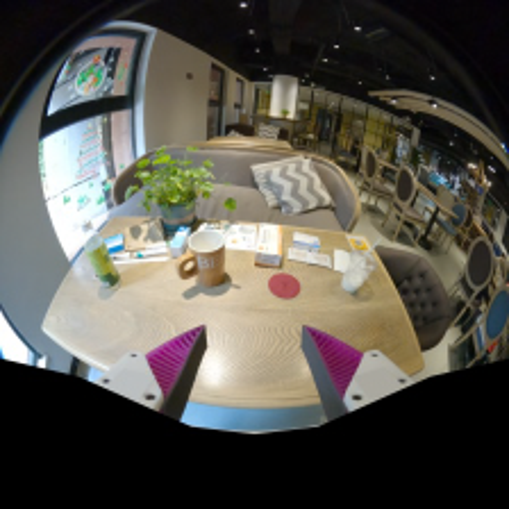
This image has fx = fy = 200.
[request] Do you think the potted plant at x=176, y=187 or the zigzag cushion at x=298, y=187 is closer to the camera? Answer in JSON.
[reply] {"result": "potted plant"}
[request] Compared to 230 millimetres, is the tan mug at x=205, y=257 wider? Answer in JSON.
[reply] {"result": false}
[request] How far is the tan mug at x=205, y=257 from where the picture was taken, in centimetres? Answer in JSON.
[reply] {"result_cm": 44.3}
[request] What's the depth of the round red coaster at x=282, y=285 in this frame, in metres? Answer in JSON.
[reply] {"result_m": 0.545}
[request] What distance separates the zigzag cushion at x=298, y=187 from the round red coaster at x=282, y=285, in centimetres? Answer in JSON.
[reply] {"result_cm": 97.0}
